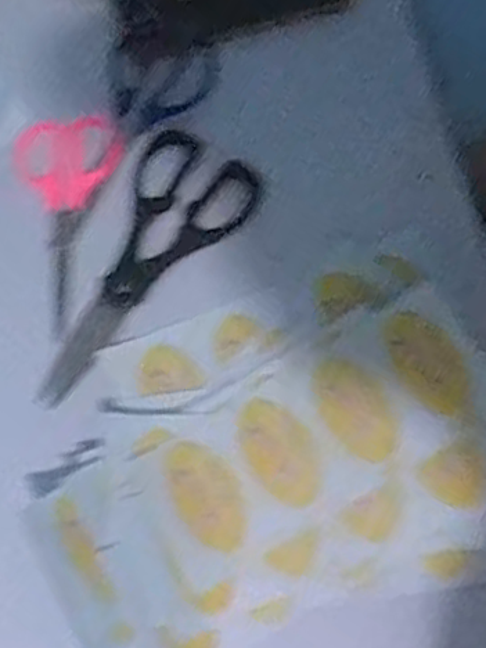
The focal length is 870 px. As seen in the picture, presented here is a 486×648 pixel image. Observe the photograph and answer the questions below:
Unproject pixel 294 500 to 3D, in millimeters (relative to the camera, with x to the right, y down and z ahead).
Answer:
(27, 96, 497)

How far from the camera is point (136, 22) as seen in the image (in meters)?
0.576

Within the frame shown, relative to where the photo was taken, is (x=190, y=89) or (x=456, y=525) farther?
(x=190, y=89)

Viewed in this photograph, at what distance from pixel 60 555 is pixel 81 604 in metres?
0.026

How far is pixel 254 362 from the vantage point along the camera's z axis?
1.696 ft

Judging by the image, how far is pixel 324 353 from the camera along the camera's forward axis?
0.512 meters

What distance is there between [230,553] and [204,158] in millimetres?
245

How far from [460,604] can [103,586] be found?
0.632ft

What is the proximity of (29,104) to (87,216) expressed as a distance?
0.092 m

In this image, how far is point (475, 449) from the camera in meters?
0.499

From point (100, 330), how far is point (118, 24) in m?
0.217

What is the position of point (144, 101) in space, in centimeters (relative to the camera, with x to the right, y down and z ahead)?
(-6.5, -14.8, 56.3)

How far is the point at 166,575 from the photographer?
18.32 inches

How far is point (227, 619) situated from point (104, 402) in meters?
0.135

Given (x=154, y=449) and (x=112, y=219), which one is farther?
(x=112, y=219)

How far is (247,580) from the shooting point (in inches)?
18.88

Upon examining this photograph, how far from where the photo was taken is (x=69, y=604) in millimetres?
464

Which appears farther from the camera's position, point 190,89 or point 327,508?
point 190,89

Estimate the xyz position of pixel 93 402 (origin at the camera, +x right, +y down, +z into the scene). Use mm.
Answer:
(-88, 46, 513)

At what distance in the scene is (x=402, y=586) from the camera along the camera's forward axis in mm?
495

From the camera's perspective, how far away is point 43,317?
0.524 meters
